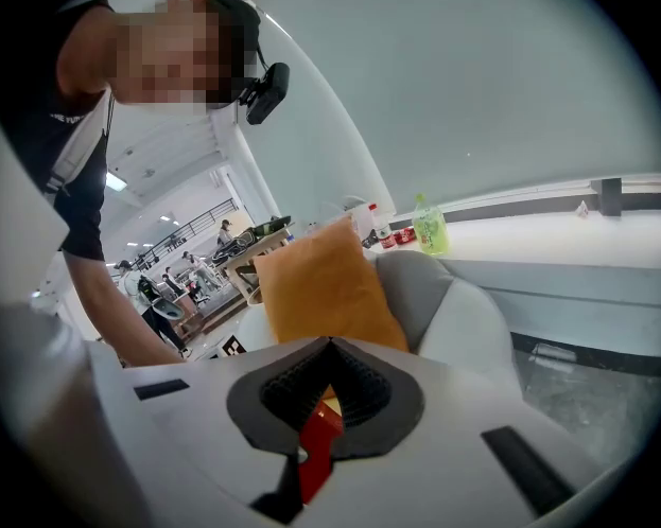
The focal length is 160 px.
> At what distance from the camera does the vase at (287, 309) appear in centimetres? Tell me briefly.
There isn't a vase in this view.
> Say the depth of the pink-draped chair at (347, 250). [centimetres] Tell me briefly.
This photo doesn't show any pink-draped chair.
> Along the viewing direction, how far away is the green bottle at (429, 226) in centimetres? Tell me briefly.
43.7 centimeters from the camera.
